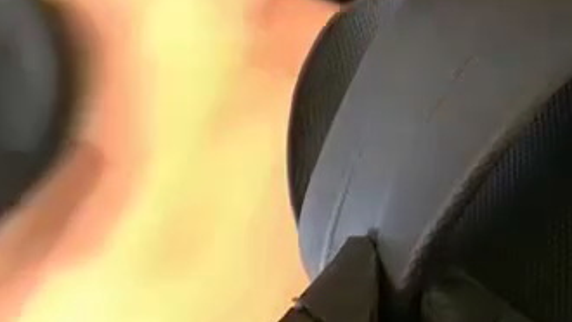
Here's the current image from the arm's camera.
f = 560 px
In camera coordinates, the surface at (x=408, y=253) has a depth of 0.087 m.
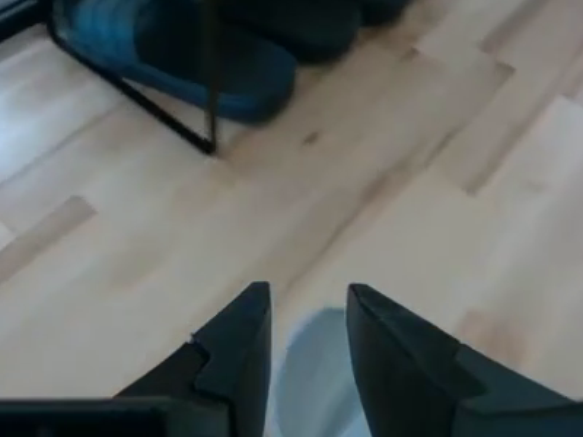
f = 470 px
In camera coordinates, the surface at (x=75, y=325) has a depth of 0.302 m.
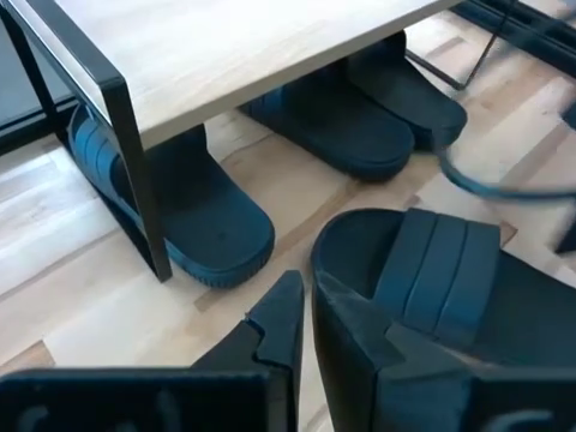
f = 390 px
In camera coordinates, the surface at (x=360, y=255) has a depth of 0.322 m.
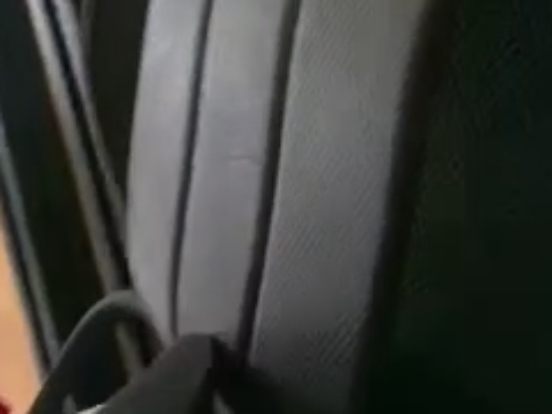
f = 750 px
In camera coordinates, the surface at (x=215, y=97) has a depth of 0.103 m.
